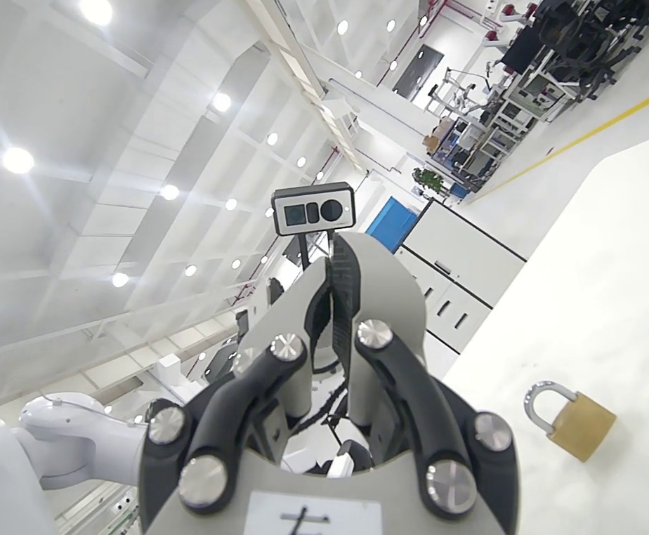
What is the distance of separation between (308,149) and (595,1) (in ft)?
14.040

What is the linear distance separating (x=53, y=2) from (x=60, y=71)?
0.485 meters

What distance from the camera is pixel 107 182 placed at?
316.6cm

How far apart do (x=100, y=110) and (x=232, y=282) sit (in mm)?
3822

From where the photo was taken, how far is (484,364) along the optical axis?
1.693 ft

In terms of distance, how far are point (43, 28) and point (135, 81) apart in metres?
0.847

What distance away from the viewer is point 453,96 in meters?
5.645

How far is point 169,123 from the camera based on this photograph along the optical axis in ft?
10.910

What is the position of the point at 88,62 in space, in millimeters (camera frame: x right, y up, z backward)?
(-1937, 1702, -2537)

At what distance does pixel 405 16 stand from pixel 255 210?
4278 millimetres

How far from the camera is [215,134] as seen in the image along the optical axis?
158.16 inches

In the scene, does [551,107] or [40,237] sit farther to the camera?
[551,107]

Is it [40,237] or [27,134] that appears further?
[40,237]

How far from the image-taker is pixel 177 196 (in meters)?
4.111

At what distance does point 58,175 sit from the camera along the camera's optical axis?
2.883 meters

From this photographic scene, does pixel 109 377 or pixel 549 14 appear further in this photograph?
pixel 109 377

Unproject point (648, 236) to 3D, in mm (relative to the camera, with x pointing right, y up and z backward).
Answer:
(334, 32, -331)

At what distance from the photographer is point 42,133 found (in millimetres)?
2563

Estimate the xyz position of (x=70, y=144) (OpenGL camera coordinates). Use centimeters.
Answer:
(-226.6, 110.5, -281.5)

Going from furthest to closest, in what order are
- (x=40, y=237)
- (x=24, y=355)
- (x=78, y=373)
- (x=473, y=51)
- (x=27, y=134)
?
(x=473, y=51) > (x=78, y=373) > (x=24, y=355) > (x=40, y=237) > (x=27, y=134)

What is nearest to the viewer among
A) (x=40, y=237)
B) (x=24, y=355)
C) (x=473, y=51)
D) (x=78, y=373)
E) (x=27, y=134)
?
(x=27, y=134)

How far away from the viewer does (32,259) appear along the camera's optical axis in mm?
3150

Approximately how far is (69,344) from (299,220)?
4.914 m
